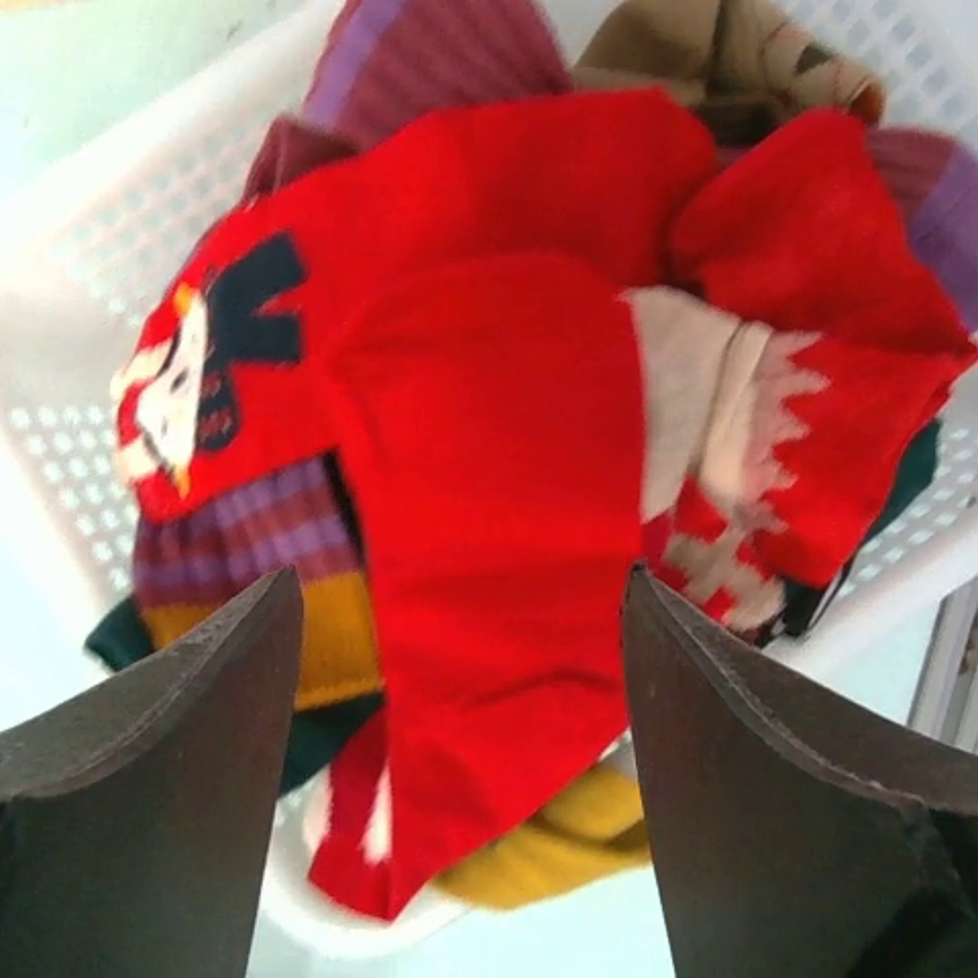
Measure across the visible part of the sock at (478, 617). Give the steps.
Physical size ≈ 16.7 cm
Endpoints: (469, 852), (494, 259)
Size in pixels = √((494 − 469)² + (852 − 259)²) = 594 px
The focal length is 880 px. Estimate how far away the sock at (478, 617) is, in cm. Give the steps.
Depth = focal length × physical size ÷ size in pixels = 880 × 16.7 ÷ 594 = 24.7 cm
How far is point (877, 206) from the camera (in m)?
0.29
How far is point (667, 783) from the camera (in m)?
0.11
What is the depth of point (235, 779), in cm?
10.3
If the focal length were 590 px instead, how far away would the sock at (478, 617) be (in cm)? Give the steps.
Depth = focal length × physical size ÷ size in pixels = 590 × 16.7 ÷ 594 = 16.6 cm
